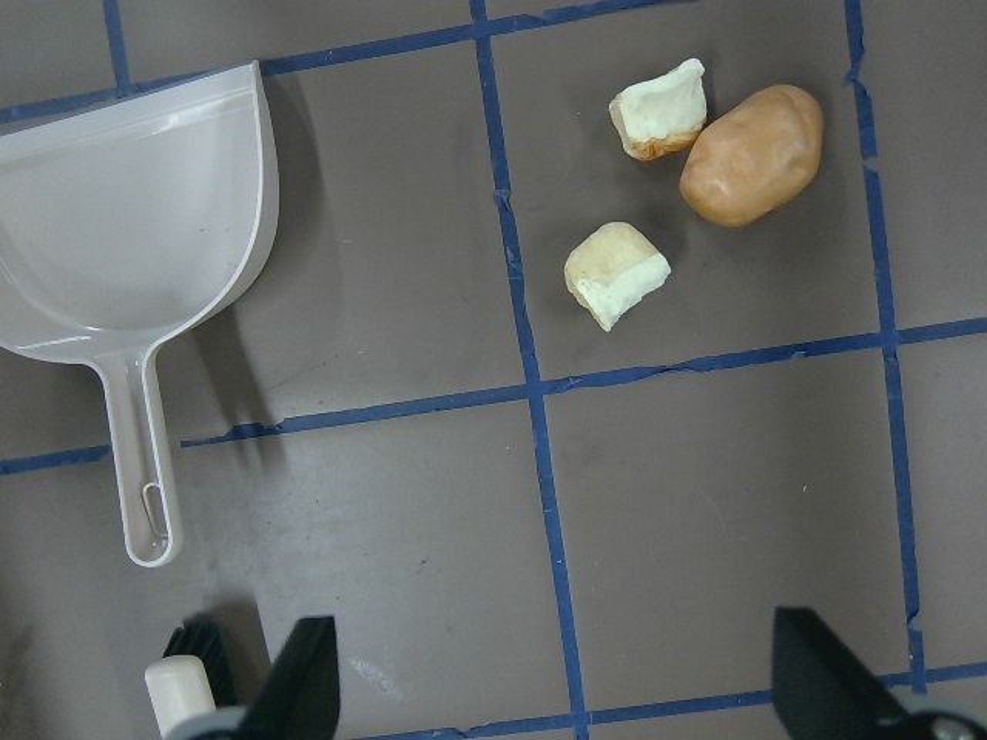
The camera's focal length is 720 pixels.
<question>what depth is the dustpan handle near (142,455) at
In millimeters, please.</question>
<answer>428 mm</answer>
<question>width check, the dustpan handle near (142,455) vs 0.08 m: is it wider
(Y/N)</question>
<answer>N</answer>
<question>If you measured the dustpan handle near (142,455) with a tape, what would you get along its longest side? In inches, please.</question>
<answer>5.0 in</answer>
